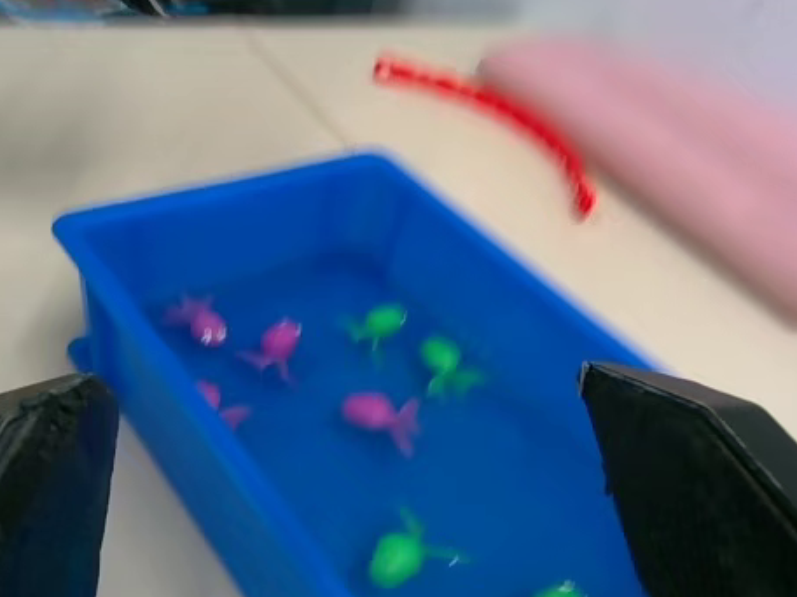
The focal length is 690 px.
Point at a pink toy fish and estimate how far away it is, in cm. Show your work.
Pixel: (373, 412)
Edge pixels: (354, 394), (418, 431)
Size in pixels = √((418 − 354)² + (431 − 394)²) = 74 px
Actual size ≈ 3.3 cm
Depth = focal length × actual size / size in pixels = 690 × 3.3 / 74 = 30.8 cm
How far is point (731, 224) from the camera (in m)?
0.503
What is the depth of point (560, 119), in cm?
61.3
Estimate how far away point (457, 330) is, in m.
0.336
